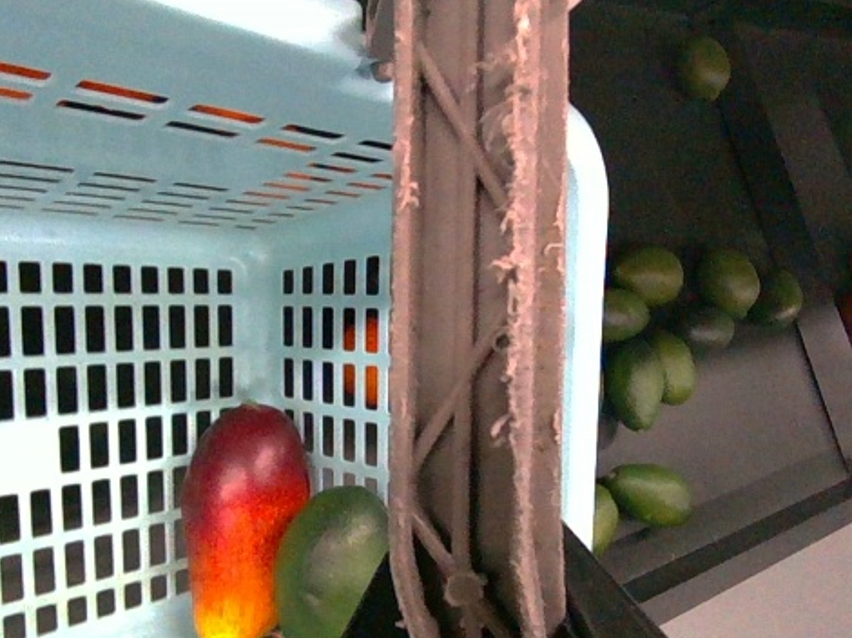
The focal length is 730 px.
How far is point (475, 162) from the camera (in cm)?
7.0
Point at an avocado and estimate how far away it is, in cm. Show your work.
Pixel: (649, 492)
Endpoints: (647, 464), (647, 522)
Apparent size = 522 − 464 = 58 px
Physical size ≈ 5.1 cm
Distance = focal length × physical size / apparent size = 730 × 5.1 / 58 = 64.2 cm
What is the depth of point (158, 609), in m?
0.361
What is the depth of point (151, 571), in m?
0.360
